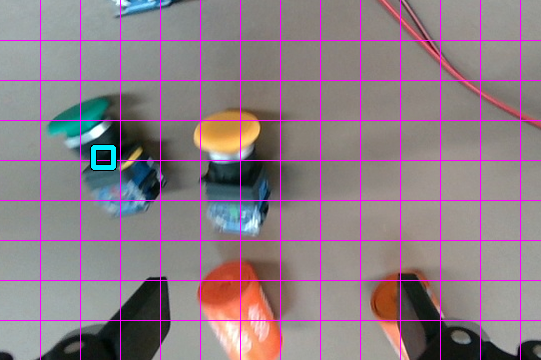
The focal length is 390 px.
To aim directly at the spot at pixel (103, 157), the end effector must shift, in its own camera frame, up.
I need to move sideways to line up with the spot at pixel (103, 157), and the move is 12.6cm left.
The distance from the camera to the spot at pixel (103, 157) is 25.4cm.
